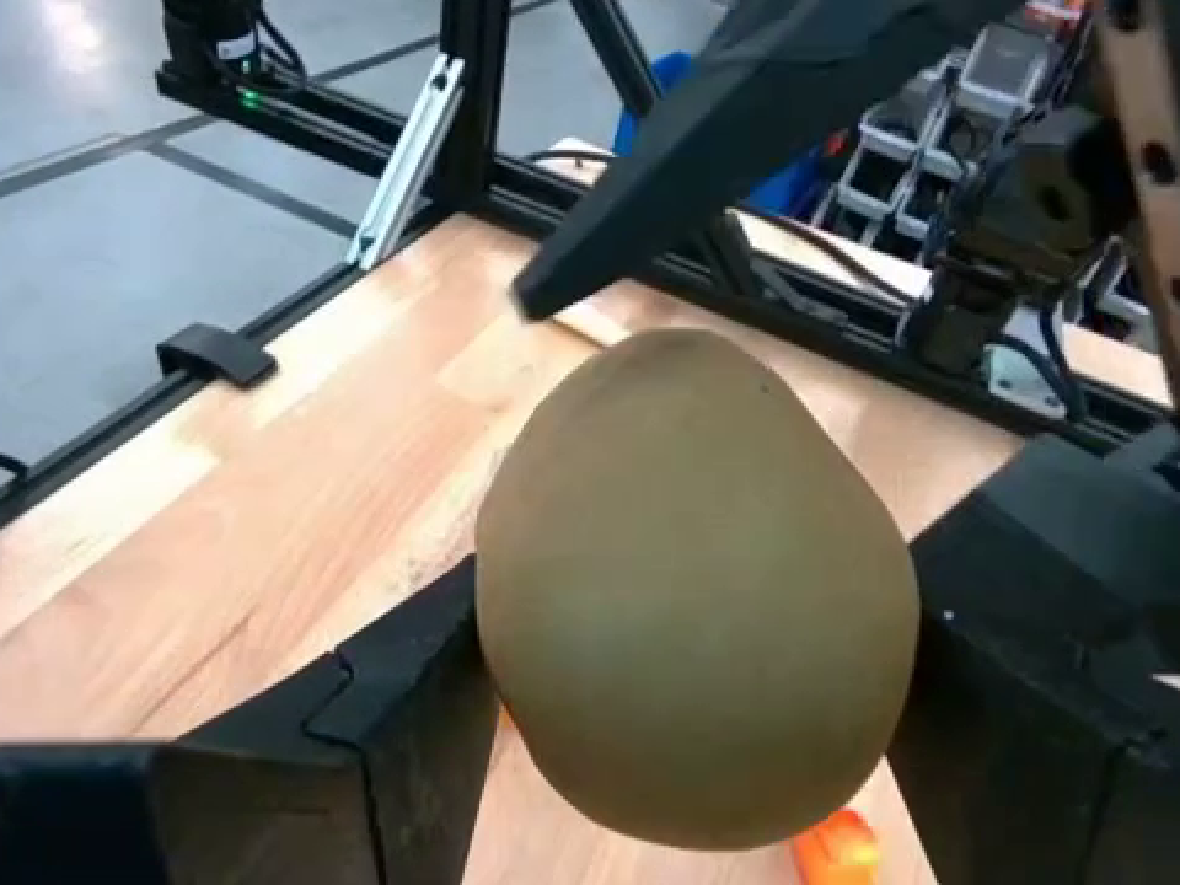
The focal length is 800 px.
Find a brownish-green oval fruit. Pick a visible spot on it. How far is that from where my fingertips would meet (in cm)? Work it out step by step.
Where the fingertips would meet: at (673, 581), depth ≈ 10.9 cm
Brownish-green oval fruit: at (699, 601), depth ≈ 6.9 cm
Forward = object depth − fingertip depth = 6.9 − 10.9 = -4.0 cm
Right of the fingertips ≈ -0.2 cm
Down from the fingertips ≈ -0.5 cm
Distance = √(forward² + right² + down²) = √((-4.0)² + (-0.2)² + (-0.5)²) = 4.0 cm
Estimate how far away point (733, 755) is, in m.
0.07
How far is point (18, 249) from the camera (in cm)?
180.9
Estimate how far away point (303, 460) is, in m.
0.39
